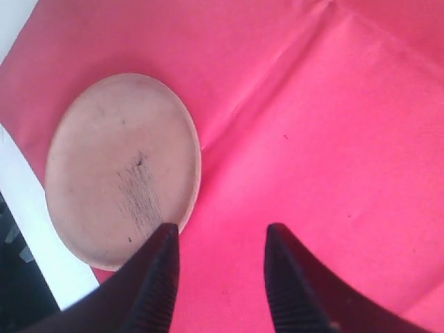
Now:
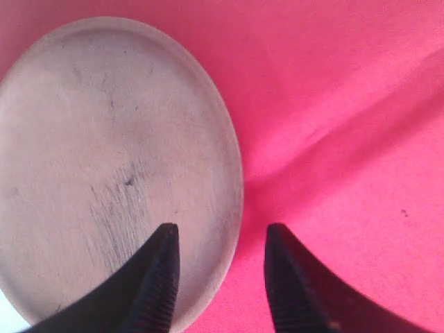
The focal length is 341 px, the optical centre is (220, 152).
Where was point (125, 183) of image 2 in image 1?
[137, 164]
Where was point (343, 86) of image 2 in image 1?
[241, 82]
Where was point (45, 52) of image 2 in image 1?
[81, 103]
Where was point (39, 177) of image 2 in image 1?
[85, 176]
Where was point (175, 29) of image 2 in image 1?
[153, 74]
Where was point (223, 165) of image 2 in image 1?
[189, 138]
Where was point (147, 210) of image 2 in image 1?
[152, 176]
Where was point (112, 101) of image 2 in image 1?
[123, 120]
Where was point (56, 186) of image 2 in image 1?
[96, 179]
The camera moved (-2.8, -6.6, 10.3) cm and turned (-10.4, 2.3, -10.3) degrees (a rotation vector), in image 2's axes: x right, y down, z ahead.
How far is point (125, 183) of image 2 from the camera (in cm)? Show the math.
Same point in image 1: (137, 164)
Lens distortion: small
Corrected for the turn = (137, 164) rotated by (10.4, -2.3, 10.3) degrees = (126, 85)
Parallax in y = 85 - 183 = -98 px
Pixels from centre = 85 - 152 = -67 px
Depth = (focal length × move down - pixels from centre × move ahead) / parallax = (341 × (-6.6) - (-67) × 10.3) / (-98) = (-2250.6 - (-690.1)) / (-98) = -1560.5 / (-98) = 15.9 cm
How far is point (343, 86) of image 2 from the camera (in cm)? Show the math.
Same point in image 1: (241, 82)
Lens distortion: small
Corrected for the turn = (241, 82) rotated by (10.4, -2.3, 10.3) degrees = (247, 19)
Parallax in x = 247 - 343 = -96 px
Pixels from centre = 247 - 220 = 27 px
Depth = (focal length × move right - pixels from centre × move ahead) / parallax = (341 × (-2.8) - 27 × 10.3) / (-96) = (-954.8 - 278.1) / (-96) = -1232.9 / (-96) = 12.8 cm
